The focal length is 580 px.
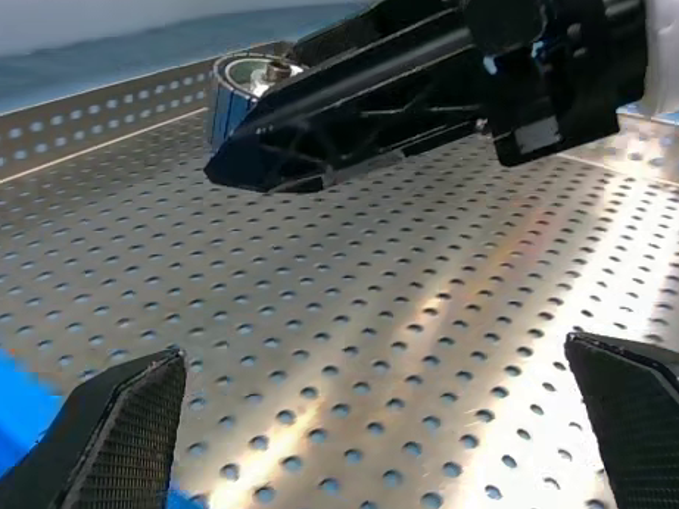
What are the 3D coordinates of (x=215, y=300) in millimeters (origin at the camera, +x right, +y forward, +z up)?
(-66, 306, -25)

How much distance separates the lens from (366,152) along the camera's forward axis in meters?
0.16

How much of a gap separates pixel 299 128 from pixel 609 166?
1.320 feet

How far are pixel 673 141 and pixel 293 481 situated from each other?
0.40 meters

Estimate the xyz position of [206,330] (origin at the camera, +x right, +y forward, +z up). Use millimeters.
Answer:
(-66, 285, -38)

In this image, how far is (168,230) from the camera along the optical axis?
14.20 inches

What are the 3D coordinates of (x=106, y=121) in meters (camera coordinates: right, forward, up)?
(-0.183, 0.453, 0.105)

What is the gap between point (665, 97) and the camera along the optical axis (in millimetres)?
139

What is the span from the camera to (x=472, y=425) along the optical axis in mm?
245

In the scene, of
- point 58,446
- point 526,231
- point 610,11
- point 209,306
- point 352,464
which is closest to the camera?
point 58,446

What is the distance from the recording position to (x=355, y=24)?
0.573ft

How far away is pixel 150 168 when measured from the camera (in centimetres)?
42.5

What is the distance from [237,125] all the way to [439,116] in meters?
0.06

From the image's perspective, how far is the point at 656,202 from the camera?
0.43m

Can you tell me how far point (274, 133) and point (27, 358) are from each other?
18.4 cm

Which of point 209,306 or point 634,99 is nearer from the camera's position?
point 634,99

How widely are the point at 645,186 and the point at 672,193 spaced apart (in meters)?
0.02

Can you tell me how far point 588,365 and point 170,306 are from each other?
0.785ft

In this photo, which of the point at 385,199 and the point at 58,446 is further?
the point at 385,199

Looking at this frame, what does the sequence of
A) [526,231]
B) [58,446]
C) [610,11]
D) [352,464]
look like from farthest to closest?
[526,231], [352,464], [610,11], [58,446]

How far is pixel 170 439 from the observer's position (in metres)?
0.09

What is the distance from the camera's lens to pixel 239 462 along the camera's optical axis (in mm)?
221

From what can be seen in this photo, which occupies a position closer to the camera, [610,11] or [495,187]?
[610,11]
